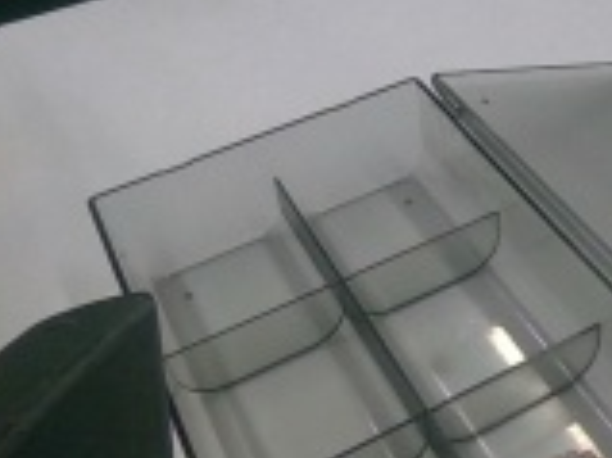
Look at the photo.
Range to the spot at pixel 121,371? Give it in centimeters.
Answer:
8.1 cm
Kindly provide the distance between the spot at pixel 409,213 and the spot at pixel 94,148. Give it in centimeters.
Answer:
15.1 cm
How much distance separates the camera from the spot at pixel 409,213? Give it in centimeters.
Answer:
32.7 cm
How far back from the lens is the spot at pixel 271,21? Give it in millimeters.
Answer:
452 mm
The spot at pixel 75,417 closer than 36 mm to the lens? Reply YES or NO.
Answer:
NO
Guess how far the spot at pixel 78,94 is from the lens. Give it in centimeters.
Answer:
42.9 cm
